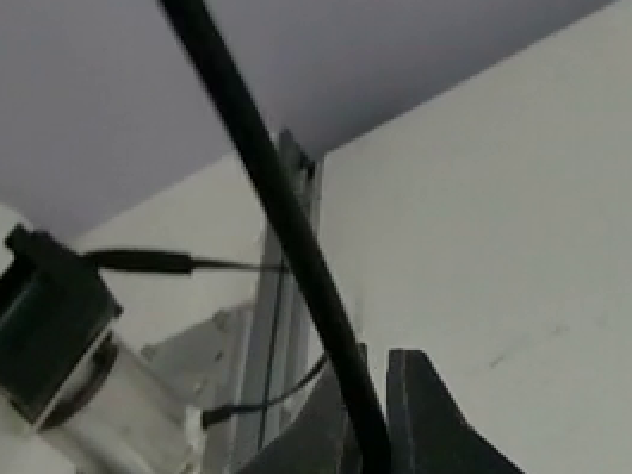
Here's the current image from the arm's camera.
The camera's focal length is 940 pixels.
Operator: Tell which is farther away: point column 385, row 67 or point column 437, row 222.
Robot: Point column 385, row 67 is farther.
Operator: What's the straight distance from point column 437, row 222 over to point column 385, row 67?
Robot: About 7.5 inches.
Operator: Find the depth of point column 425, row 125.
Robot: 24.9 inches or so.
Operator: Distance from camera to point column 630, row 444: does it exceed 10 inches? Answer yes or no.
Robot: Yes
